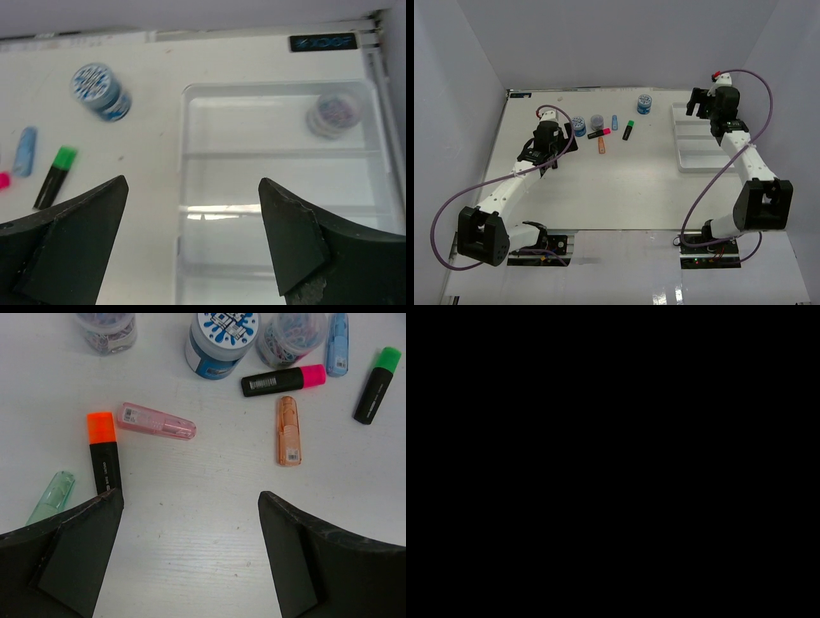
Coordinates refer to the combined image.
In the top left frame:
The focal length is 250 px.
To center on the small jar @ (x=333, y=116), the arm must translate right.
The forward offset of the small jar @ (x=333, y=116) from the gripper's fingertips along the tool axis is 0.17m.
